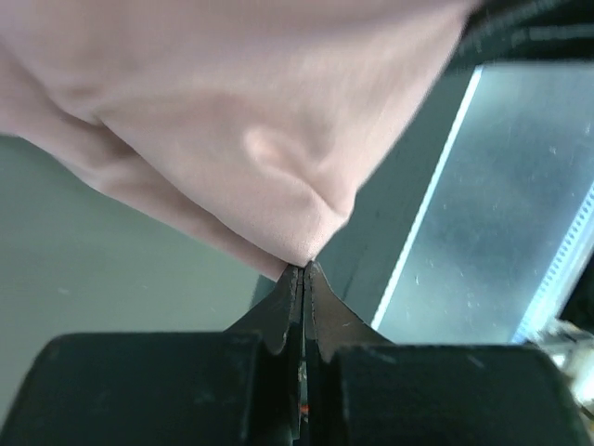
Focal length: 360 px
Operator: Quick one: depth of point (574,268)?
Robot: I'd say 59.6 cm.
Operator: Quick one: depth of point (198,200)?
Robot: I'd say 14.9 cm.
Operator: Quick one: depth of point (556,106)?
Robot: I'd say 43.6 cm.
Operator: Quick one: depth of point (128,19)?
Robot: I'd say 15.7 cm.
